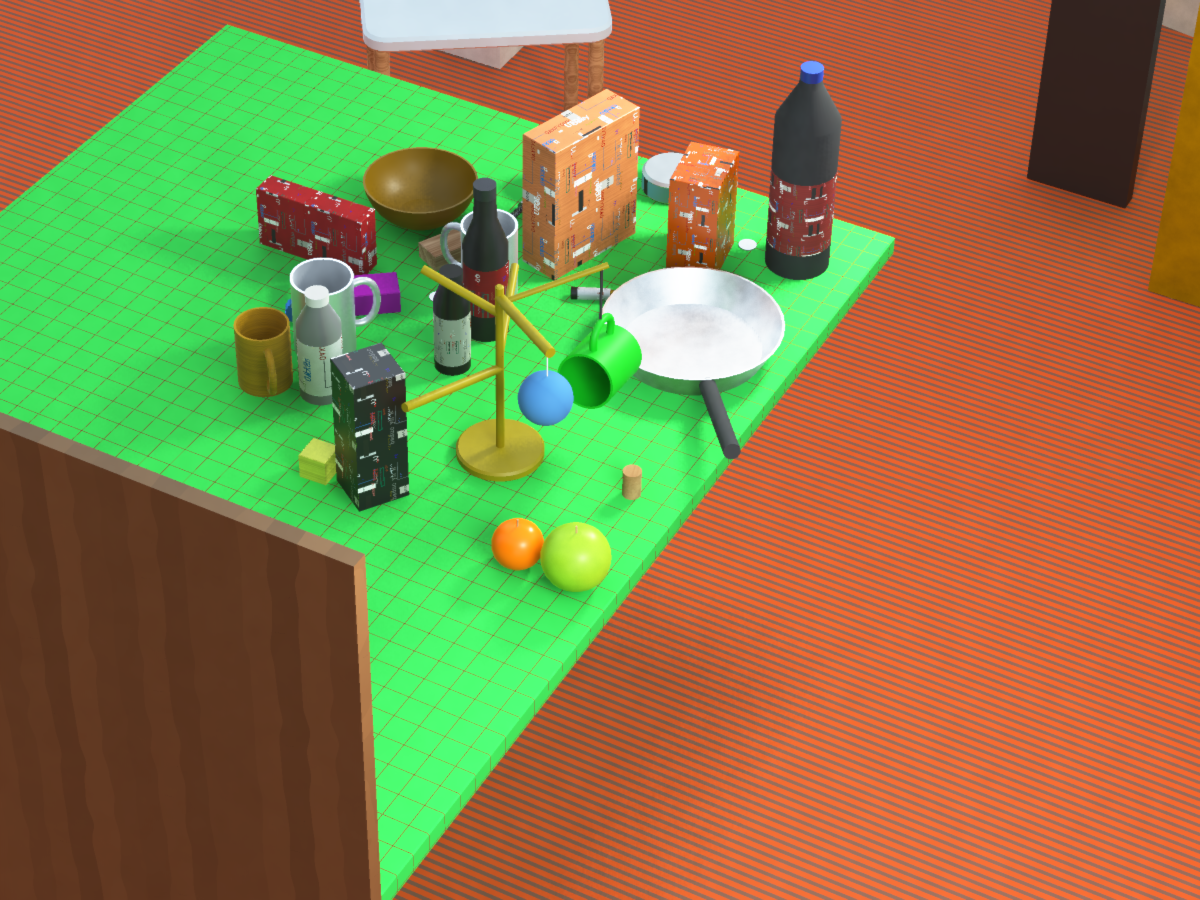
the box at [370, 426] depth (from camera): 11.1 feet
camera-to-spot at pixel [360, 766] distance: 9.3 feet
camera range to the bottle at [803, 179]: 12.3 feet
